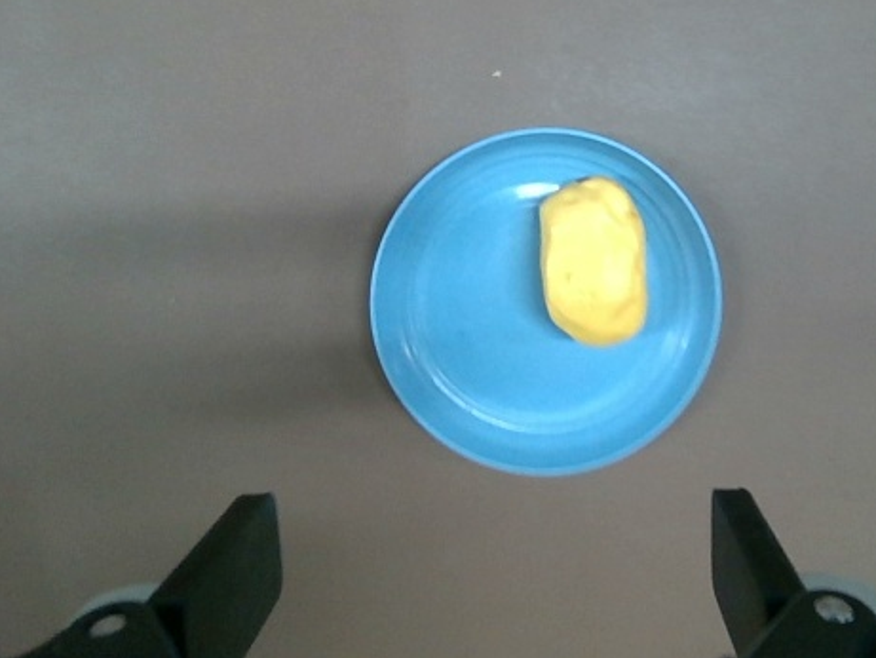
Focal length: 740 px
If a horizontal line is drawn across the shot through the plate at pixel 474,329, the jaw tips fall below it.
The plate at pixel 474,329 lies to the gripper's left.
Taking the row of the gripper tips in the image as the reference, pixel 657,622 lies below it.
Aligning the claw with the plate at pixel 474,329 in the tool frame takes 1.1in left and 1.0in down.
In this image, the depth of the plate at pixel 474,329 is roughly 16.9in.
